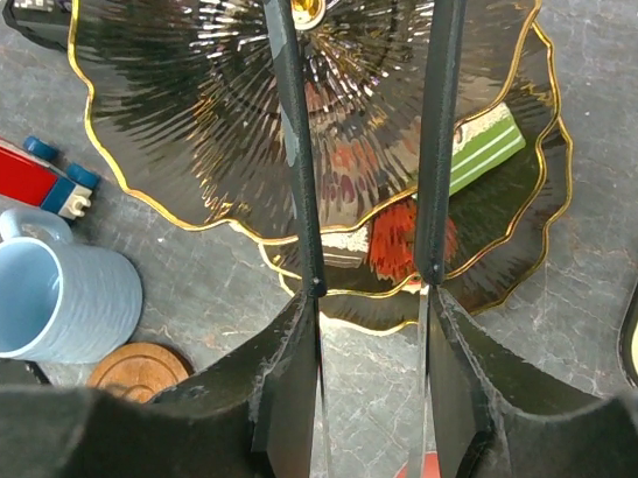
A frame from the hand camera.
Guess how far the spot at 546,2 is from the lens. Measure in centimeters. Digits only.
40.5

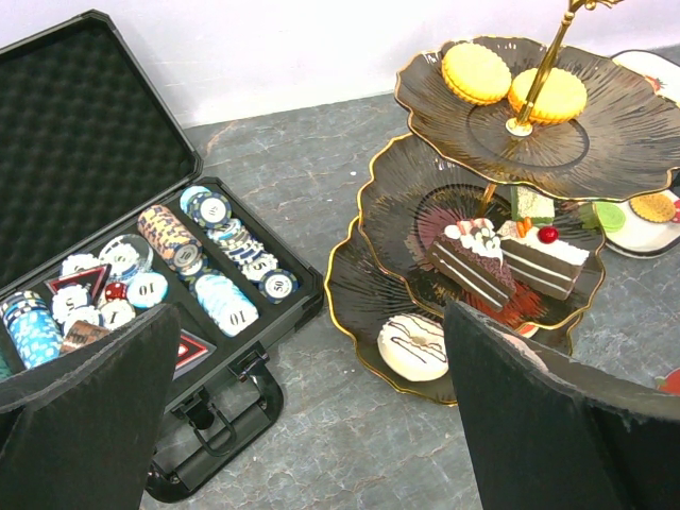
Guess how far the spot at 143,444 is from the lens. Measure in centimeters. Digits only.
11.4

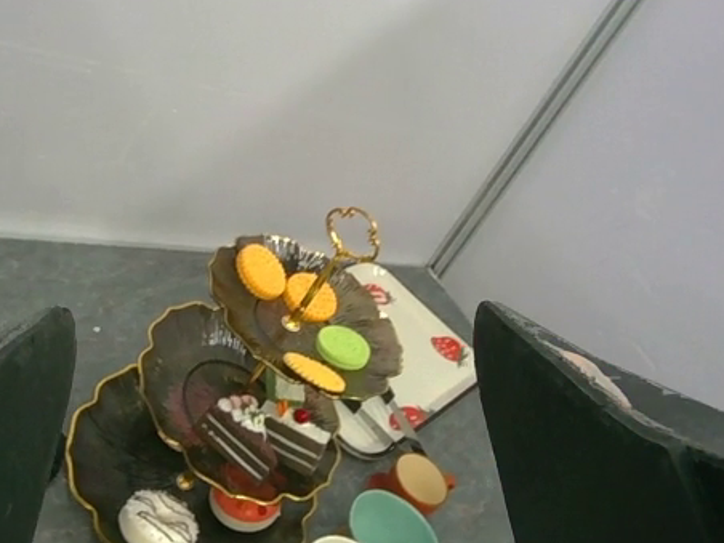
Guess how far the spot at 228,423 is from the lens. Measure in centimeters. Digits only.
56.0

